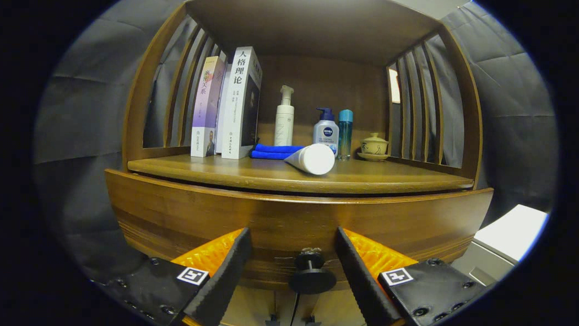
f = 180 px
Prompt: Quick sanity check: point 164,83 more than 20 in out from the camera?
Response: Yes.

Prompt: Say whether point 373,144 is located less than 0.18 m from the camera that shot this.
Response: No.

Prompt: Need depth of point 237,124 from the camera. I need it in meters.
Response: Around 0.324 m.

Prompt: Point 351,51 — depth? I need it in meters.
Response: Around 0.425 m.

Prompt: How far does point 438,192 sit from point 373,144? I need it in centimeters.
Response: Around 27.9 cm.

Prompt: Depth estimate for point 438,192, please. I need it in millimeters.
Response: Around 173 mm.

